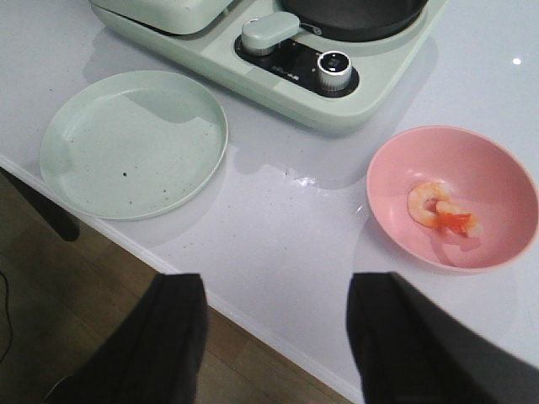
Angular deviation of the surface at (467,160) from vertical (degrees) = 32
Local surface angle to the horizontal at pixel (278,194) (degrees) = 0
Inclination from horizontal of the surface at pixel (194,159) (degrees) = 0
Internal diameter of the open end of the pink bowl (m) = 0.125
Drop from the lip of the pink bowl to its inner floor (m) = 0.051
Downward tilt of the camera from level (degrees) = 61
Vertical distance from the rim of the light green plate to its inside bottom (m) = 0.016
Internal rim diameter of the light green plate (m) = 0.177
